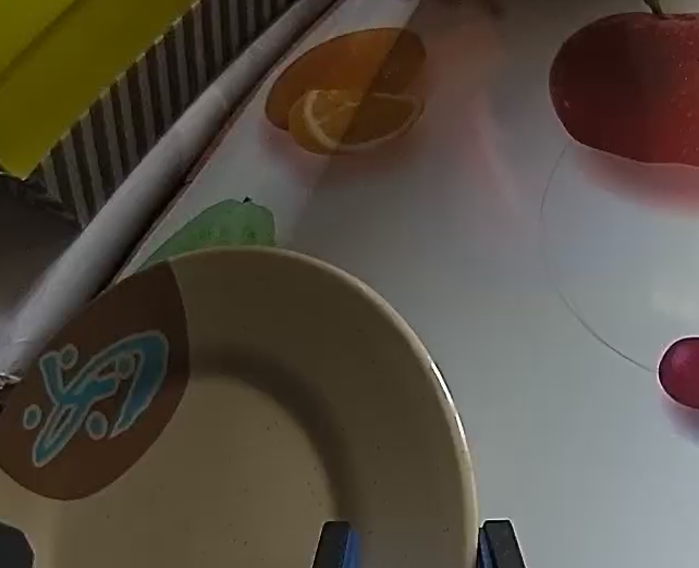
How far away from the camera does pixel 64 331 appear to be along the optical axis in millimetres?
178

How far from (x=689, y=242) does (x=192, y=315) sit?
0.127 m

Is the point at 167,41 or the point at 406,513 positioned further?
the point at 167,41

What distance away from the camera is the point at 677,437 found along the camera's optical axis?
0.126 meters

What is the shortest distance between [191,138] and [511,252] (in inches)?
7.11

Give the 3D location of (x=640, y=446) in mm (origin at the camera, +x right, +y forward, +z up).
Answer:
(62, 129, -34)

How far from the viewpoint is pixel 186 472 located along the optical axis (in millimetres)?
154

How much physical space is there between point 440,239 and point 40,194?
17.7 centimetres

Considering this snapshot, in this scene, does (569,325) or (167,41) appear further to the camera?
(167,41)

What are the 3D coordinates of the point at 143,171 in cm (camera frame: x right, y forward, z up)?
(-9.2, 28.7, 5.2)

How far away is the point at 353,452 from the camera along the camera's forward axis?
13.5 centimetres

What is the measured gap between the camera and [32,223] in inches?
11.91

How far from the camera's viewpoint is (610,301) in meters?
0.152

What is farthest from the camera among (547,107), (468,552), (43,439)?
(547,107)

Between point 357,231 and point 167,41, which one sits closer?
point 357,231

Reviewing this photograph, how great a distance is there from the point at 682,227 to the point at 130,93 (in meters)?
0.225

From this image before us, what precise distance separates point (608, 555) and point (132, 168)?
24.8cm

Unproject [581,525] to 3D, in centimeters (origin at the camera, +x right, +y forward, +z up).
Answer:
(4.8, 12.5, -4.9)

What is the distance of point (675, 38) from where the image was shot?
0.196m

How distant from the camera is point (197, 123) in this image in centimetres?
30.0

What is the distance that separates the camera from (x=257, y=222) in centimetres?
22.0

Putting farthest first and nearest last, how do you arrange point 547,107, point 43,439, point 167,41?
point 167,41, point 547,107, point 43,439
